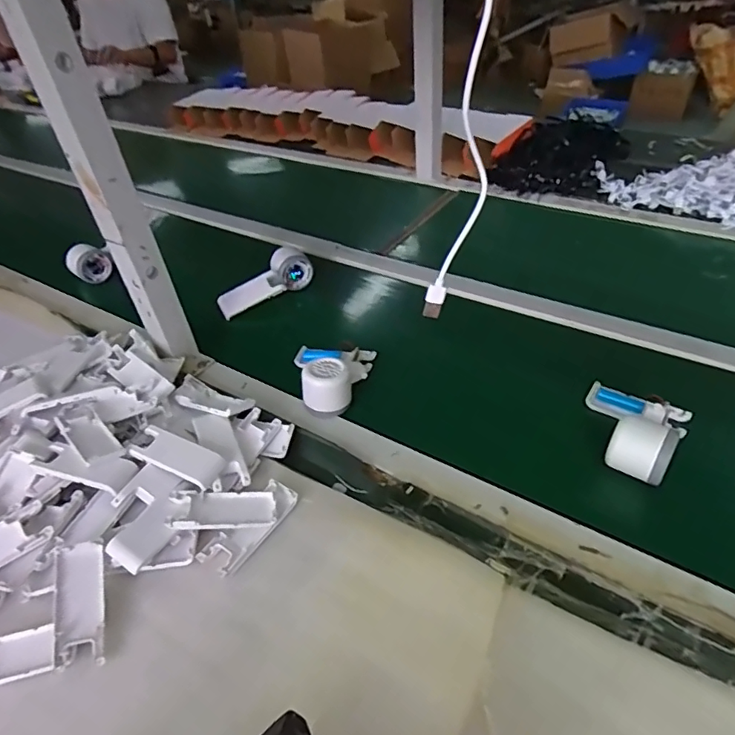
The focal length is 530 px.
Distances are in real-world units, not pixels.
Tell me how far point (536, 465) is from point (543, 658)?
0.203 m

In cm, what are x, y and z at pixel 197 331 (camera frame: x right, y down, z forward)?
(-24.8, -5.3, 76.8)

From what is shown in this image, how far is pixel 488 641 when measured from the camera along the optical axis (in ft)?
1.395

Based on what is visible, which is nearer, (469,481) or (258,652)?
(258,652)

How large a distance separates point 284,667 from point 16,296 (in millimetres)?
779

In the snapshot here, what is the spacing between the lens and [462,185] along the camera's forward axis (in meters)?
1.101

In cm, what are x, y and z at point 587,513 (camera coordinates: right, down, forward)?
(22.4, 14.9, 53.6)

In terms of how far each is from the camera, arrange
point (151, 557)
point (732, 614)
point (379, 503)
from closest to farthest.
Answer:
point (732, 614) < point (151, 557) < point (379, 503)

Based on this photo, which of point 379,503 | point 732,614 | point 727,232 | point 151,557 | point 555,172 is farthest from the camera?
point 555,172

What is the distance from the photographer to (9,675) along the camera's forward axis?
0.432 m

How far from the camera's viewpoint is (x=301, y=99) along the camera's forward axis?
1520 mm

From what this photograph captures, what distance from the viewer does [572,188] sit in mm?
1034

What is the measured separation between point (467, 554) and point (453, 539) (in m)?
0.020

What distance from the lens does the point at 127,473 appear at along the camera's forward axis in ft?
1.764

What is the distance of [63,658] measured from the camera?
42.7cm

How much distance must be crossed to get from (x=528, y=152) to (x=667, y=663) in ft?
3.276

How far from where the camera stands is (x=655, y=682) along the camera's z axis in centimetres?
39.2

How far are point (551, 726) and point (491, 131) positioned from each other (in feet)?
3.519

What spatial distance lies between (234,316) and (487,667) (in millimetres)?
580

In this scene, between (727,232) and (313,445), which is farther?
(727,232)

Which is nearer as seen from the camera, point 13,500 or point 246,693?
point 246,693

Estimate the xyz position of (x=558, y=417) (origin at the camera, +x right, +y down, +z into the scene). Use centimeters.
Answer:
(21.1, 5.5, 58.1)

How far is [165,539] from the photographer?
0.493 metres
